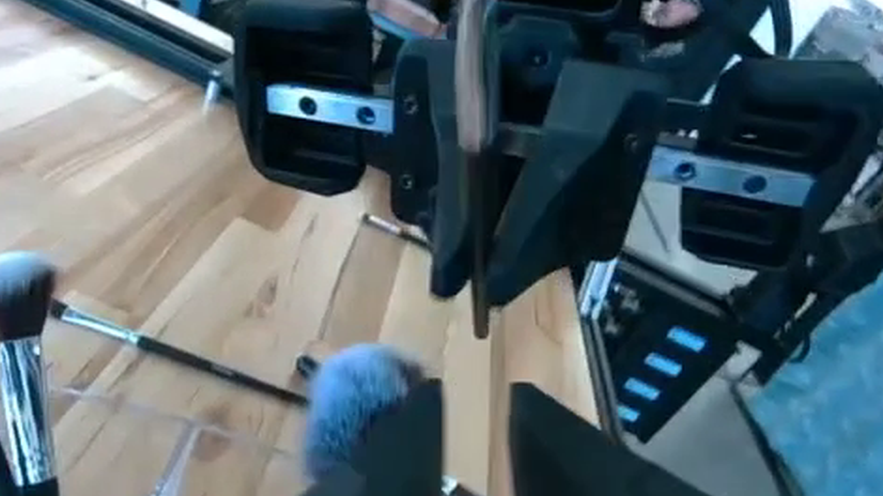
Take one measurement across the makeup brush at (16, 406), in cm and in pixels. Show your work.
Real size ≈ 7.6 cm
Opposite edges: (13, 252), (19, 491)
Apparent size = √((19 - 13)² + (491 - 252)²) = 239 px
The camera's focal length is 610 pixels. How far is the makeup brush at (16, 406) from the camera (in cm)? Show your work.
Depth = focal length × real size / apparent size = 610 × 7.6 / 239 = 19.4 cm
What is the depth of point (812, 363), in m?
2.37
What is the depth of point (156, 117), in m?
0.53
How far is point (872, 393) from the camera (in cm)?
209.3
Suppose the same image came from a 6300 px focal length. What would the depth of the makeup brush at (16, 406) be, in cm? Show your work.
Depth = focal length × real size / apparent size = 6300 × 7.6 / 239 = 200.3 cm
